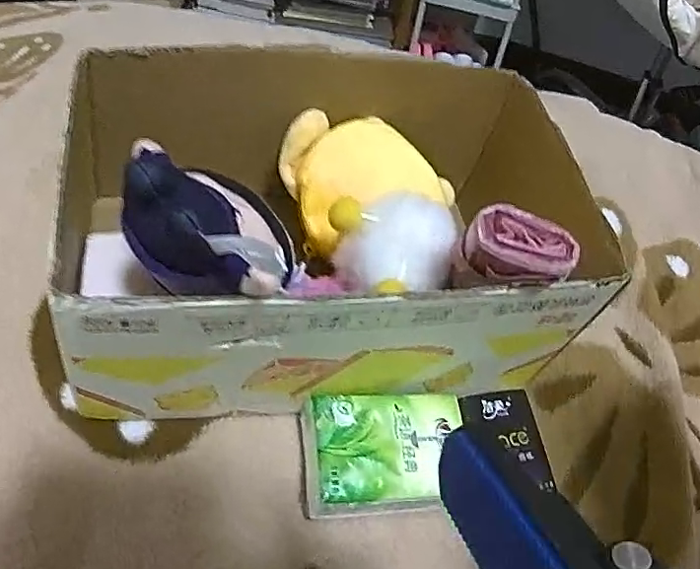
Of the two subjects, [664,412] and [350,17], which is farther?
[350,17]

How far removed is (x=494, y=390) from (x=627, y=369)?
109mm

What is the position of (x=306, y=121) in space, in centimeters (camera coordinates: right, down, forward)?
(-2.1, -8.4, 31.0)

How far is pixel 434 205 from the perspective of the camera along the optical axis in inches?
11.04

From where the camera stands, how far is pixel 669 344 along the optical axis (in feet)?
1.215

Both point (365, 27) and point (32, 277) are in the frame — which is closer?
point (32, 277)

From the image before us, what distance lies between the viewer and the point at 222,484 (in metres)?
0.265

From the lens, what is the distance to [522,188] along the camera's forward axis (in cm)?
33.8

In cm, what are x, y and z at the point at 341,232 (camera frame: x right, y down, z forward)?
(-0.4, -2.4, 28.7)

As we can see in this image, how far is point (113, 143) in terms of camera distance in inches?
11.87

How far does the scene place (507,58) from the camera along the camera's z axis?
1.403 m

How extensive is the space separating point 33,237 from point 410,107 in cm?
22.8

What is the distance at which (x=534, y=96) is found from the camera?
31.8cm

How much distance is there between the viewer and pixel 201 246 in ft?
0.575

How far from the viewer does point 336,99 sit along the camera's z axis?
31.5 centimetres

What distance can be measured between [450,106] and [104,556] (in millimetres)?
292

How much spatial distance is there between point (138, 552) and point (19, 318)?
0.138 metres

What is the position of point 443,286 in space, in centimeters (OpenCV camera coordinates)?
(4.2, 0.1, 27.3)

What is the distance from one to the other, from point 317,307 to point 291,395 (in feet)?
0.270

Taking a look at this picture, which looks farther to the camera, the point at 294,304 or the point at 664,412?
the point at 664,412

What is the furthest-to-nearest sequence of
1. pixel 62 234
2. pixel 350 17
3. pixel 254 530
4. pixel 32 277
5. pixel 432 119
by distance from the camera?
pixel 350 17, pixel 432 119, pixel 32 277, pixel 254 530, pixel 62 234

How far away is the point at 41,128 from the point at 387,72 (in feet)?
0.799

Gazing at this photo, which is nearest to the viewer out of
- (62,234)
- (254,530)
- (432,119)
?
(62,234)
